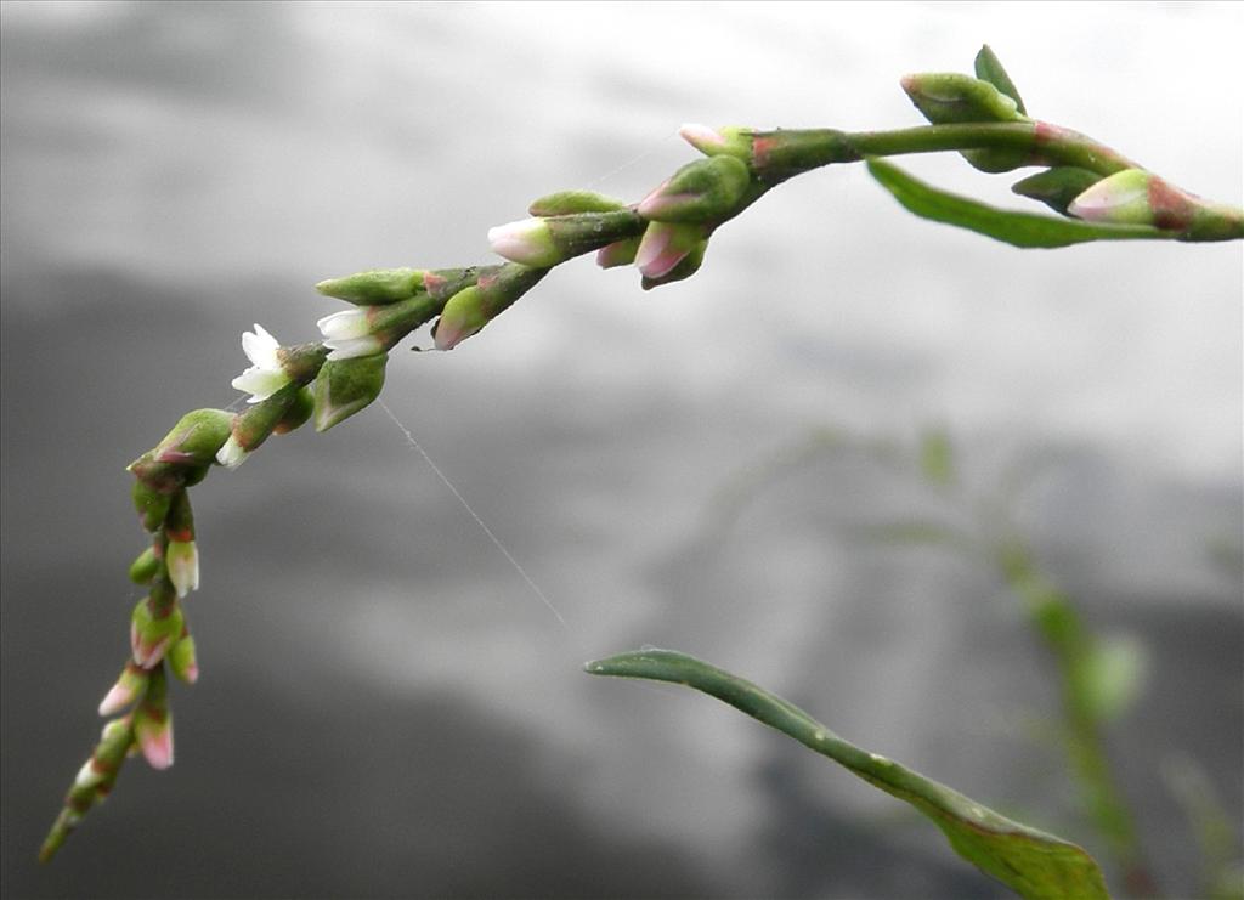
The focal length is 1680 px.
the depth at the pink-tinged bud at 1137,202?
Around 5.5 centimetres
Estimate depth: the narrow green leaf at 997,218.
Around 5.6 centimetres
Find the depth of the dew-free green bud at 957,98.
Around 5.7 centimetres
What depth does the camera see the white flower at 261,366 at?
Around 6.2 centimetres
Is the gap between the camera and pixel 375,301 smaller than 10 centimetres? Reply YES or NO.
YES
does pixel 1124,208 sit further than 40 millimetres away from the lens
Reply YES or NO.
YES
